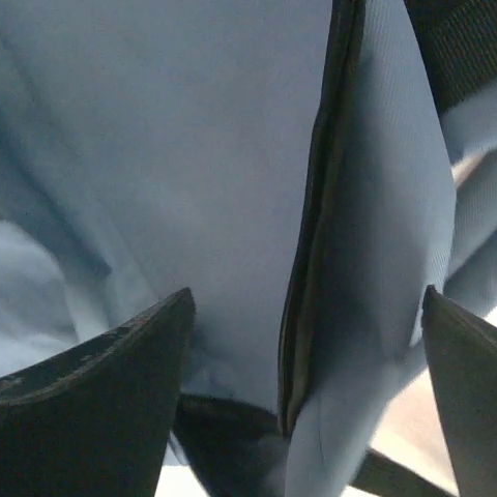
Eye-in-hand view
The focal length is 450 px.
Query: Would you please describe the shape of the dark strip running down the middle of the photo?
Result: It is long, narrow and slightly curved.
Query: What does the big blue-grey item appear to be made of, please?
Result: Fabric
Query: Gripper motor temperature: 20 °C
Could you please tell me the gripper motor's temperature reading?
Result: 20 °C
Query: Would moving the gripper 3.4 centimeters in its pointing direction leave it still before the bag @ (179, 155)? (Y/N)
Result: Y
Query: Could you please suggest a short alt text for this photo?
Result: Blue-grey item between dark gripper fingers
